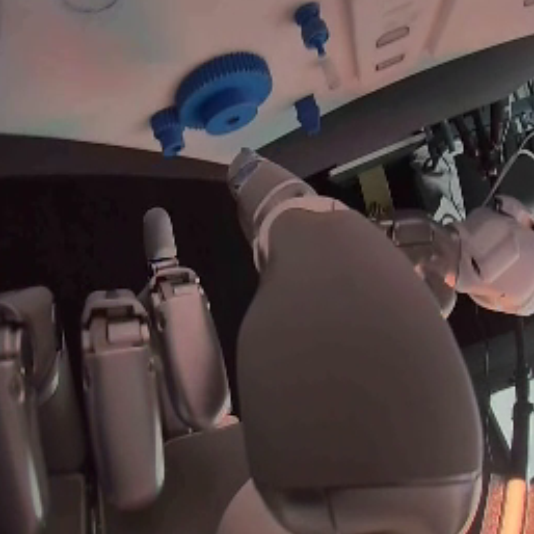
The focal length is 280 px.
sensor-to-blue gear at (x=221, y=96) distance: 149 mm
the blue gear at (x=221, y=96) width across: 56 mm
